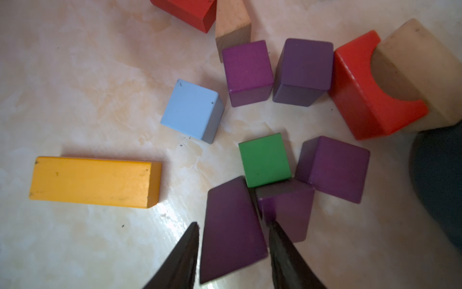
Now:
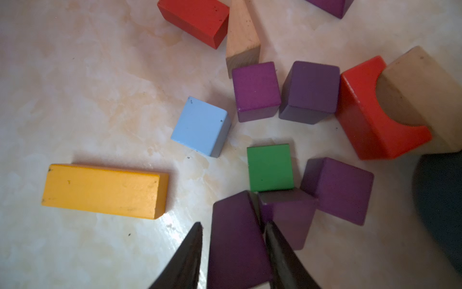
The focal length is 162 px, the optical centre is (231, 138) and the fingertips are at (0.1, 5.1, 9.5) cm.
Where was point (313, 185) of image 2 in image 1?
[308, 165]
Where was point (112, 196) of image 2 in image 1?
[103, 186]
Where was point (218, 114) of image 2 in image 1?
[208, 96]
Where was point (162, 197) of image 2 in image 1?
[155, 186]
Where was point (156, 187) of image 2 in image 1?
[148, 176]
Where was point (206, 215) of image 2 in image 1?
[201, 203]
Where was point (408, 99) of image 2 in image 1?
[403, 73]
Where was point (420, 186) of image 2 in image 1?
[416, 163]
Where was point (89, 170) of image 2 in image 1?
[78, 161]
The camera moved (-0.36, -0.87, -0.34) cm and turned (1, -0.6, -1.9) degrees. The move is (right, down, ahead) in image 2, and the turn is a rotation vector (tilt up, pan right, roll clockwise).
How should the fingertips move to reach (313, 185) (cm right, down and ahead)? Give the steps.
In image 1: (308, 165)
Lens distortion: small, but non-square pixels can throw off triangulation
Depth by eye ≈ 10.2 cm
Right of the camera ≈ 5.1 cm
Down from the camera ≈ 2.7 cm
Offset = (right, down, depth) − fingertips = (5.1, 2.7, 10.2) − (0.1, 5.1, 9.5) = (5.0, -2.4, 0.7) cm
Would closing now pinch that exact spot? no
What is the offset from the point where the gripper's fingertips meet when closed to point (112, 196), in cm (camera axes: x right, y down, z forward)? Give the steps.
In image 1: (103, 186)
Lens distortion: small, but non-square pixels can throw off triangulation
Depth by eye ≈ 11.8 cm
Right of the camera ≈ -8.7 cm
Down from the camera ≈ 3.9 cm
Offset = (right, down, depth) − fingertips = (-8.7, 3.9, 11.8) − (0.1, 5.1, 9.5) = (-8.8, -1.2, 2.3) cm
Would closing now pinch that exact spot? no
